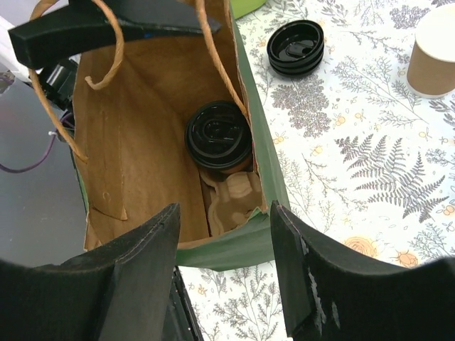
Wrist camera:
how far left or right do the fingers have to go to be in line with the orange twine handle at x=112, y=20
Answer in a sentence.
That's 2.6 in to the left.
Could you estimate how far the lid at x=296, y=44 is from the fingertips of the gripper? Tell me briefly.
16.1 in from the fingertips.
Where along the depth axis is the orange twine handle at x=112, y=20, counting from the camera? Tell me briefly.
6.4 in, roughly.
